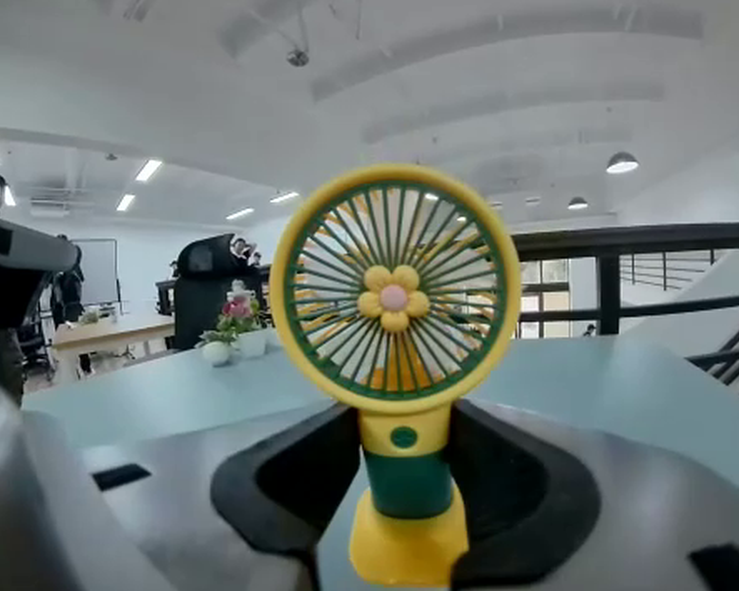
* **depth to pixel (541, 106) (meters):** 2.82
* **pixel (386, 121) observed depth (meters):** 3.69
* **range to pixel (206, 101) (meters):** 2.28
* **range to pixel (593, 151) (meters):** 3.42
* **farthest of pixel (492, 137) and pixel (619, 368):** pixel (492, 137)
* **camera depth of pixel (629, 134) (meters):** 2.73
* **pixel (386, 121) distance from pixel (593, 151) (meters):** 4.31
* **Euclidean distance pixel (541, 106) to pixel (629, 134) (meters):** 2.27
